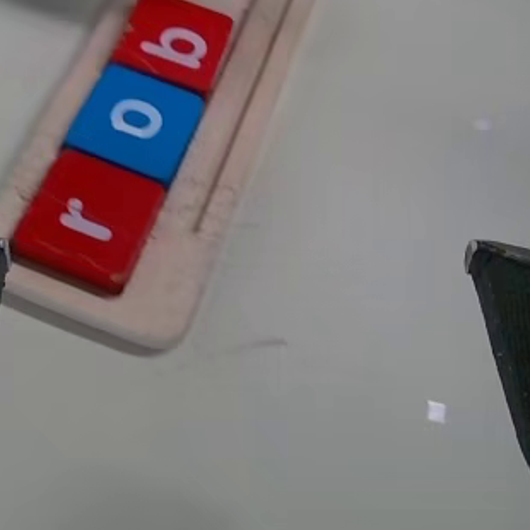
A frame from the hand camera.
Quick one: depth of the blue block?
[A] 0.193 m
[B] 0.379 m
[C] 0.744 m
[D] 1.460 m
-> [A]
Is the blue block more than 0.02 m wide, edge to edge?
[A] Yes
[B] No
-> [A]
